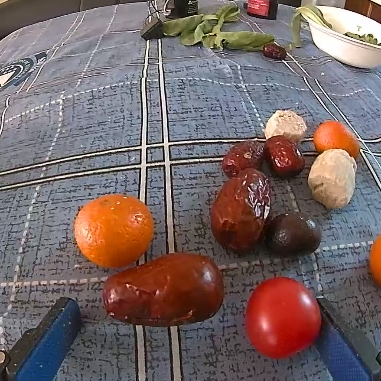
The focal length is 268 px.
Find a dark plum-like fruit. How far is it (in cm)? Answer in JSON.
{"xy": [293, 233], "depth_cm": 11.2}
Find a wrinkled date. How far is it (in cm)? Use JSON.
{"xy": [241, 211], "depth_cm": 11.2}
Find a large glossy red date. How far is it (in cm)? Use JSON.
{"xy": [163, 290], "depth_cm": 9.1}
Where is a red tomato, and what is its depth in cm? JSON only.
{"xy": [282, 317], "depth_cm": 8.8}
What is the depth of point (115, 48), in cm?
27.2
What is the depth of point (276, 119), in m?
0.162
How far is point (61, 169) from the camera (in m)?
0.157
